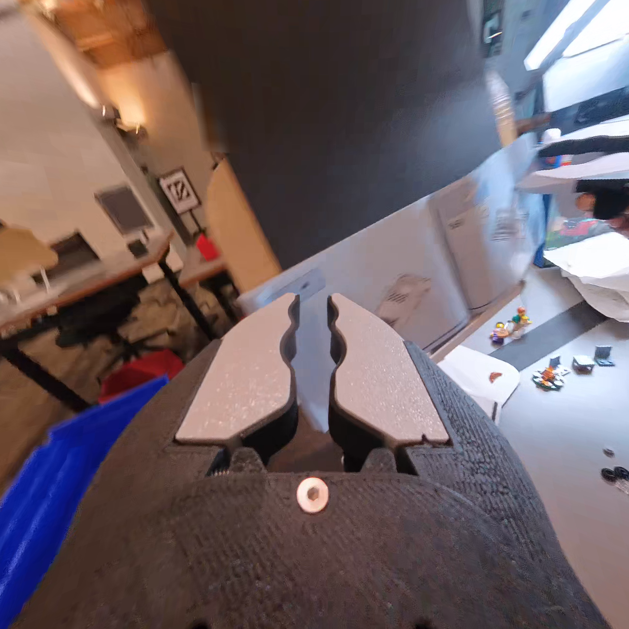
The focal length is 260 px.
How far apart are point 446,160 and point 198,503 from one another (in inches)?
12.02

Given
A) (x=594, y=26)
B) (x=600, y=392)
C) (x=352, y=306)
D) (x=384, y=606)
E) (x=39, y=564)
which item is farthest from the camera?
(x=594, y=26)

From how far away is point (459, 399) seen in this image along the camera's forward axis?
74 millimetres

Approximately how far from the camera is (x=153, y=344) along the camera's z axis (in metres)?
2.50

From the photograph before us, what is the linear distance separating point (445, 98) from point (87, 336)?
7.759ft

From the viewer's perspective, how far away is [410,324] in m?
0.24

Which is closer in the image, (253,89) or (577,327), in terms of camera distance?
(253,89)

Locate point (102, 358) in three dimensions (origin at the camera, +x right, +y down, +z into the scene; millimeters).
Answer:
(-2087, 438, 2601)

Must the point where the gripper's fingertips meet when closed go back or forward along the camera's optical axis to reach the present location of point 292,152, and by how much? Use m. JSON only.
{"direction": "forward", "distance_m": 0.056}

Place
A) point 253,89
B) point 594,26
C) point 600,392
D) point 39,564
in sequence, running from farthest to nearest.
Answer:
point 594,26 > point 39,564 > point 600,392 > point 253,89

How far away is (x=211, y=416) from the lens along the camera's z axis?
0.07 meters

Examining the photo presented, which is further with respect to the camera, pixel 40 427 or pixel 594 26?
pixel 40 427

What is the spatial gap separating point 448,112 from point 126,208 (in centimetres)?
230.9

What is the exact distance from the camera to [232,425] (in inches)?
2.60

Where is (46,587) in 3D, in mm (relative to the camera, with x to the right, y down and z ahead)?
(-43, 44, 42)

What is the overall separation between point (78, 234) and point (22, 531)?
2.31 m

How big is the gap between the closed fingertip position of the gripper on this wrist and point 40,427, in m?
2.92

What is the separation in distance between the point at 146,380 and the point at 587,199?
2052mm

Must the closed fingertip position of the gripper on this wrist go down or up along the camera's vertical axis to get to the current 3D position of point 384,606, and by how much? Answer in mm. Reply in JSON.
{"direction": "down", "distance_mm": 51}

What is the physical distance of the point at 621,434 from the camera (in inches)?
11.27

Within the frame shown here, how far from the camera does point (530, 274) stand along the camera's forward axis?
537 mm

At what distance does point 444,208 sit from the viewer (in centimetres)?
23.5

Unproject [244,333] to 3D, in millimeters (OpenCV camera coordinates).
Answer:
(-26, 7, 98)

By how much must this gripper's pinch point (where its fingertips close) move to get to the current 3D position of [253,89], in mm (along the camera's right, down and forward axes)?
(-43, -149, 42)

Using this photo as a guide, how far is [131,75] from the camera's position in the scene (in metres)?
4.72

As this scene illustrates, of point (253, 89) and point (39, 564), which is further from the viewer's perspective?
point (39, 564)
